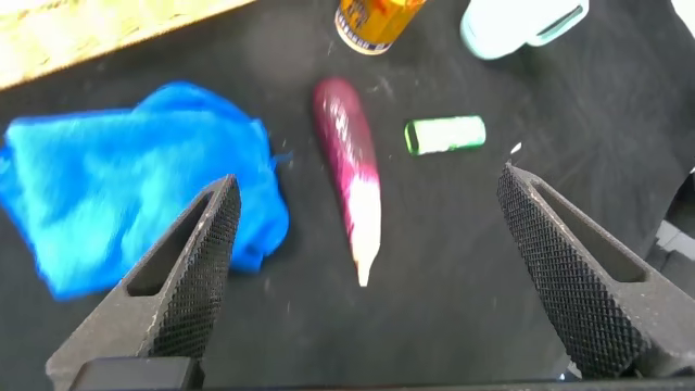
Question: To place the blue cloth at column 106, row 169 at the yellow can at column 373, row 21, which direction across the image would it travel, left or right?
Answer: Right

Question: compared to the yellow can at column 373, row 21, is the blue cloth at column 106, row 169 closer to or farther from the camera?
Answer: Closer

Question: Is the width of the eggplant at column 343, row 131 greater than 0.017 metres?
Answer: Yes

